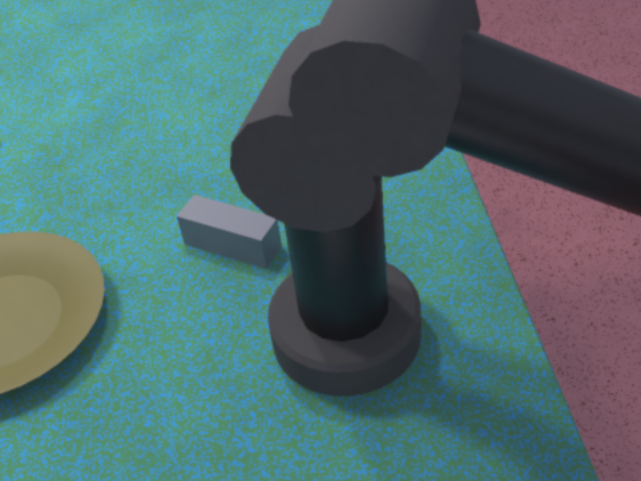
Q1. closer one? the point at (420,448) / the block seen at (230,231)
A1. point at (420,448)

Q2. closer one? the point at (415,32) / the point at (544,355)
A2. point at (415,32)

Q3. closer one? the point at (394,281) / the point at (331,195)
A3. point at (331,195)

